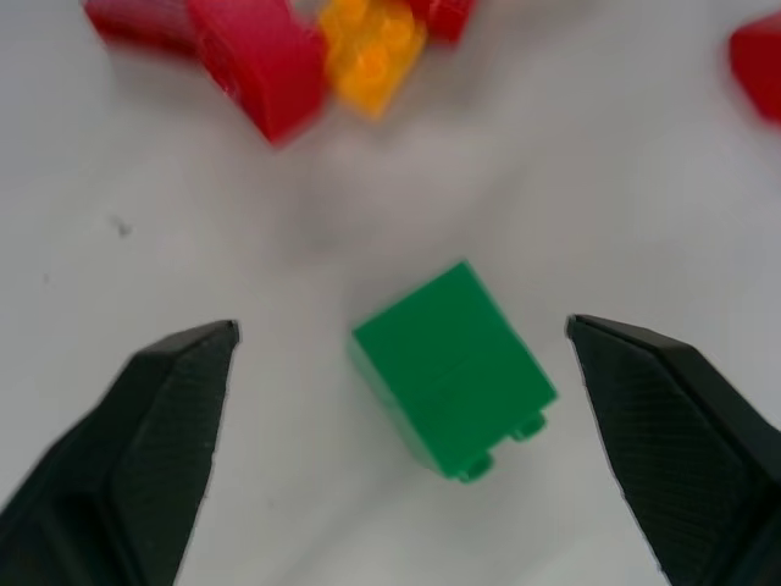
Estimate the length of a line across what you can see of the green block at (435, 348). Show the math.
True span ≈ 4.0 cm
Opposite edges: (402, 297), (498, 442)
Span in the image = √((498 - 402)² + (442 - 297)²) = 174 px
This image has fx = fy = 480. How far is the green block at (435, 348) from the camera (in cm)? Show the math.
Depth = focal length · true span / span in the image = 480 · 4.0 / 174 = 11.0 cm
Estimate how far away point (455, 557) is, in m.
0.129
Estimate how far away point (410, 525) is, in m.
0.131
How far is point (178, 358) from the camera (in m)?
0.074
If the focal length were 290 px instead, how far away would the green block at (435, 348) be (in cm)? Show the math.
Depth = focal length · true span / span in the image = 290 · 4.0 / 174 = 6.7 cm
